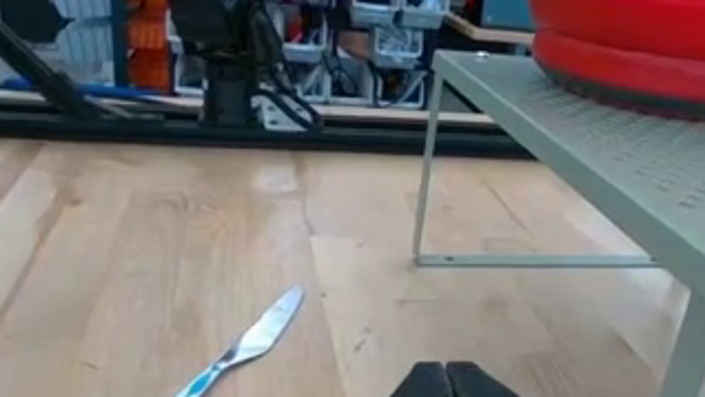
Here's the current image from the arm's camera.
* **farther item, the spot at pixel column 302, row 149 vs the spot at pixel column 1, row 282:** The spot at pixel column 302, row 149
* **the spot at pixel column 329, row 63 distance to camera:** 2512 mm
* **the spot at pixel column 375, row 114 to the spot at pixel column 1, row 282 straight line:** 503 mm
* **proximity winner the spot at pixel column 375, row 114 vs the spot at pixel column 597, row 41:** The spot at pixel column 597, row 41
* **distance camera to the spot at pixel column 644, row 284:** 526 mm
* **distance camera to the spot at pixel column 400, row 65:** 2466 mm
